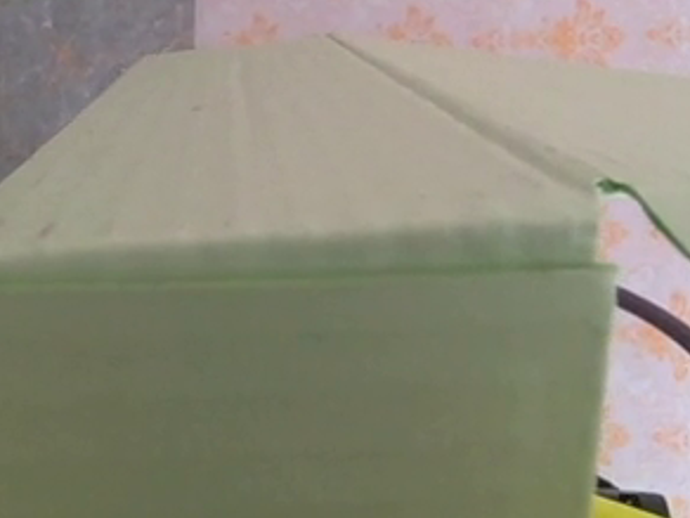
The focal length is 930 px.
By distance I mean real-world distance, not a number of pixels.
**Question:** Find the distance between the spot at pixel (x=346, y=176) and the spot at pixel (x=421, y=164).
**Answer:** 0.6 cm

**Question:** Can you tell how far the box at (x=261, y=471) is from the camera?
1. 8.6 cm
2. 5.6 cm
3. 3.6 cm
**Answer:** 2

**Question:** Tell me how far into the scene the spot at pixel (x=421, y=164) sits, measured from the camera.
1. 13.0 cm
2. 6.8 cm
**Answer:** 2

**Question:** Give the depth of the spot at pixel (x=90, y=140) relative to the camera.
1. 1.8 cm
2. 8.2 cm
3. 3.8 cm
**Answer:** 2

